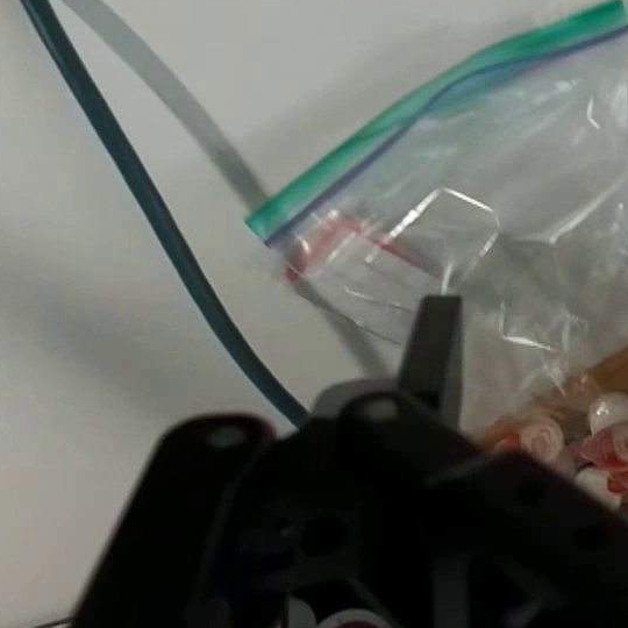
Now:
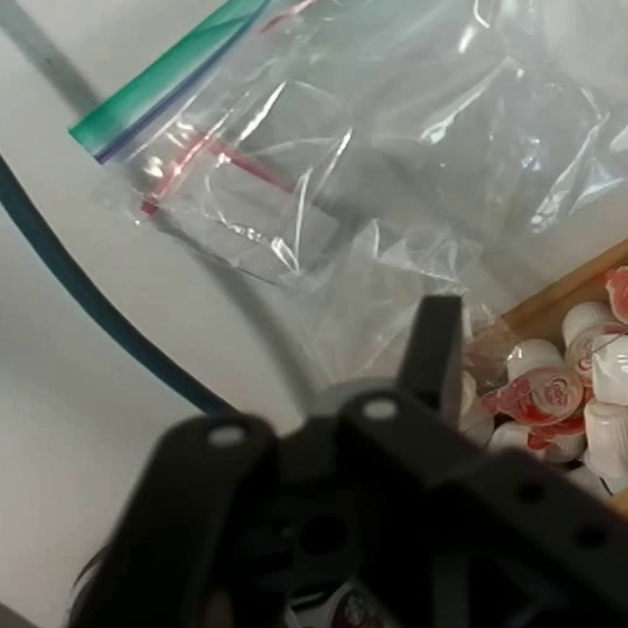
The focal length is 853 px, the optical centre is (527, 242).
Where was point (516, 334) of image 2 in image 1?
[600, 388]
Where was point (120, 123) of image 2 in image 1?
[285, 214]
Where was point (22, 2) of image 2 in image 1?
[206, 106]
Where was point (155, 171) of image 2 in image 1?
[304, 247]
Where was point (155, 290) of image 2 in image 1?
[290, 344]
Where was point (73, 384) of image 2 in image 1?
hidden
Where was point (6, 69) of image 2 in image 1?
[186, 160]
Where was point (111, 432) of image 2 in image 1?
hidden
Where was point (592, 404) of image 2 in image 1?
out of view
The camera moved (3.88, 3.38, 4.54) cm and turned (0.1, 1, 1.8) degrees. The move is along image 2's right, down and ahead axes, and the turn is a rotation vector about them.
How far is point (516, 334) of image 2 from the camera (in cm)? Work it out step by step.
Match in image 1: (600, 388)
Lens distortion: small
Without the rotation = (600, 388) rotated by (-0.1, -1, -1.8) degrees = (590, 387)
Disparity in x = 590 - 516 = 74 px
Pixels from centre = 590 - 527 = 63 px
Depth = (focal length * move right - pixels from centre * move ahead) / disparity = (853 * 3.88 - 63 * 4.54) / 74 = (3309.64 - 286.02) / 74 = 3023.62 / 74 = 40.9 cm
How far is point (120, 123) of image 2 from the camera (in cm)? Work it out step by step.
Match in image 1: (285, 214)
Lens distortion: small
Without the rotation = (285, 214) rotated by (-0.1, -1, -1.8) degrees = (268, 223)
Disparity in x = 268 - 120 = 148 px
Pixels from centre = 268 - 527 = -259 px
Depth = (focal length * move right - pixels from centre * move ahead) / disparity = (853 * 3.88 - (-259) * 4.54) / 148 = (3309.64 - (-1175.86)) / 148 = 4485.5 / 148 = 30.3 cm
